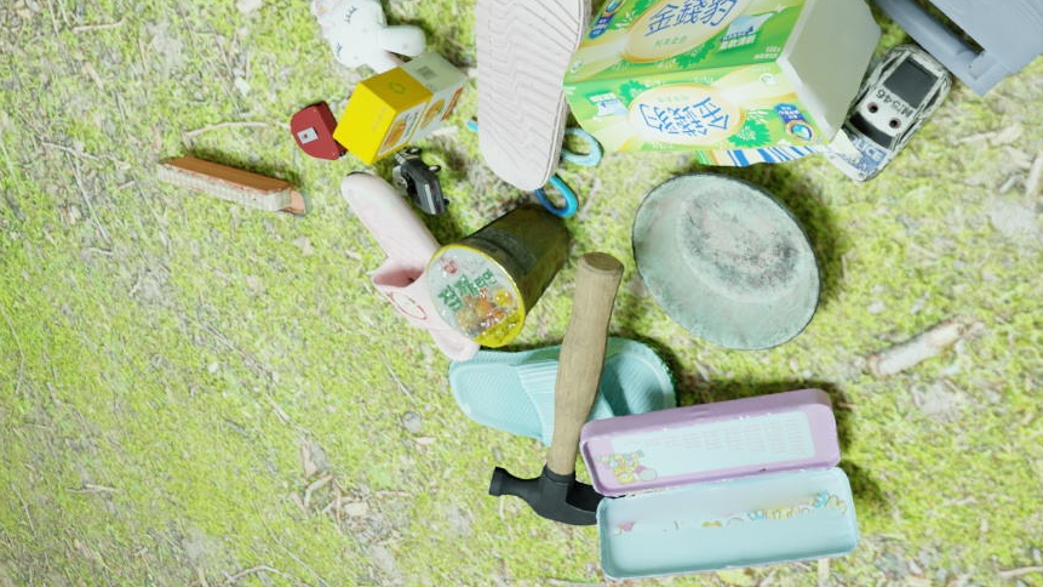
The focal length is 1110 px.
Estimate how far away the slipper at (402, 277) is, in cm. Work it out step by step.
Edges: (373, 174), (448, 358)
True size parallel to the image plane ≈ 18.9 cm
Apparent size = √((448 - 373)² + (358 - 174)²) = 199 px
Depth = focal length × true size / apparent size = 1110 × 18.9 / 199 = 105.4 cm
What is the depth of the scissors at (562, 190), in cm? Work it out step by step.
Edges: (474, 118), (572, 217)
True size parallel to the image plane ≈ 12.1 cm
Apparent size = √((572 - 474)² + (217 - 118)²) = 139 px
Depth = focal length × true size / apparent size = 1110 × 12.1 / 139 = 96.6 cm
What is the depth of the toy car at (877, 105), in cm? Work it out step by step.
Edges: (933, 57), (837, 168)
True size parallel to the image plane ≈ 10.0 cm
Apparent size = √((933 - 837)² + (168 - 57)²) = 147 px
Depth = focal length × true size / apparent size = 1110 × 10.0 / 147 = 75.5 cm
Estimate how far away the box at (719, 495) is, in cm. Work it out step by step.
Edges: (596, 514), (847, 477)
True size parallel to the image plane ≈ 21.1 cm
Apparent size = √((847 - 596)² + (514 - 477)²) = 254 px
Depth = focal length × true size / apparent size = 1110 × 21.1 / 254 = 92.2 cm
